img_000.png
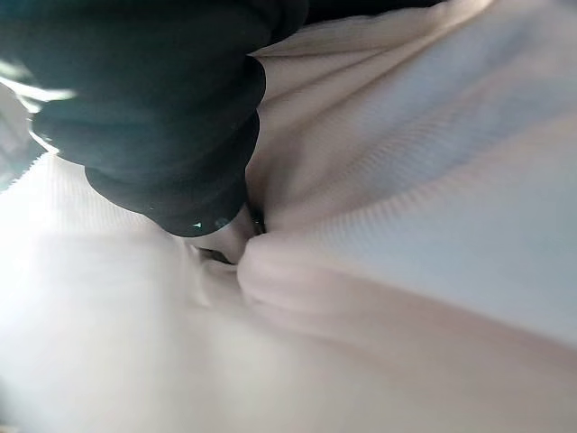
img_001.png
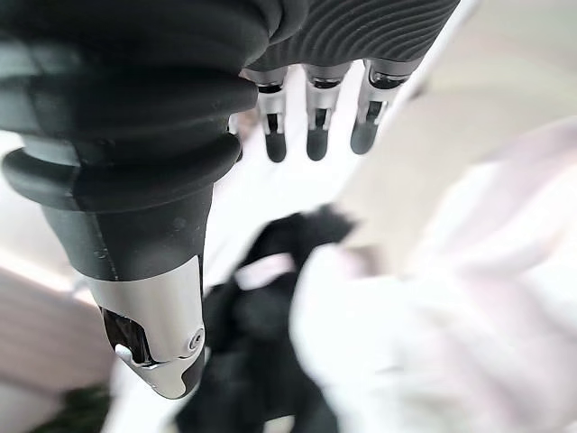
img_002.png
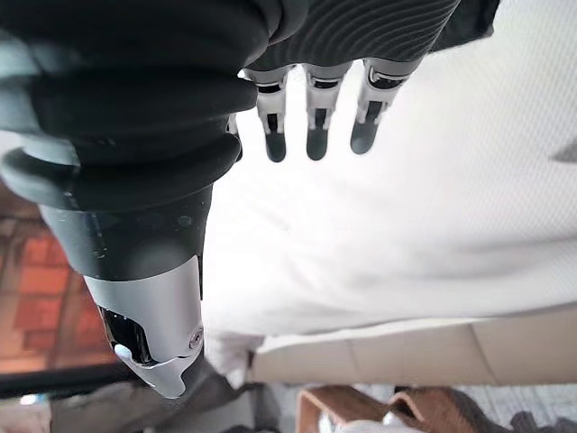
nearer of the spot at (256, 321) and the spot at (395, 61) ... The spot at (395, 61).
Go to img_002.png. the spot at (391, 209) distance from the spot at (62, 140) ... 29.4 centimetres.
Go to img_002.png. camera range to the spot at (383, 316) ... 41.2 centimetres.
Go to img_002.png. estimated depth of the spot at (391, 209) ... 29.7 centimetres.
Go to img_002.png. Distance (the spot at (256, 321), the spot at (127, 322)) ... 53.0 centimetres.
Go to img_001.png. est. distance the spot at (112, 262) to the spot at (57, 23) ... 4.3 centimetres.
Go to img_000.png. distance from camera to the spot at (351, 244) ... 6.6 centimetres.
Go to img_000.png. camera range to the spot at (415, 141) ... 6.7 centimetres.
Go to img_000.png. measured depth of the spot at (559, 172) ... 6.2 centimetres.
